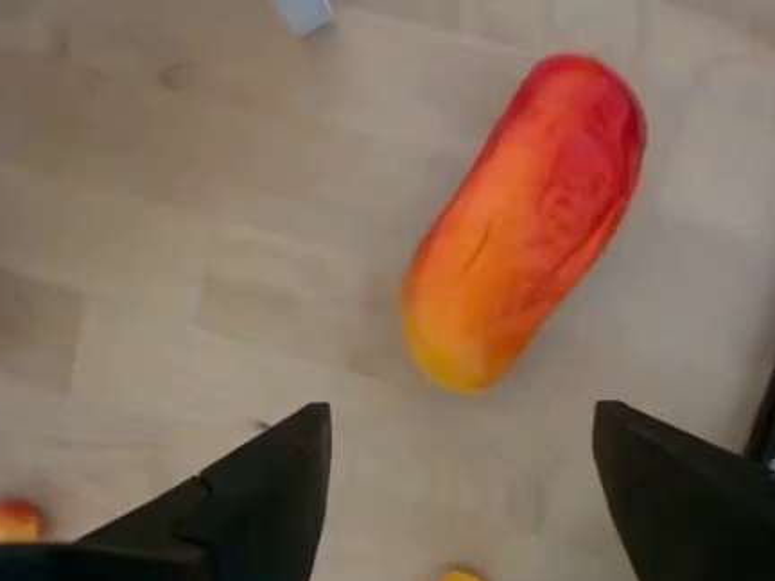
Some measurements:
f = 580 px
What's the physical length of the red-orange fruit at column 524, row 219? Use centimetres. 11.6 cm.
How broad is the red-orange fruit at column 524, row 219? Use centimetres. 5.0 cm.
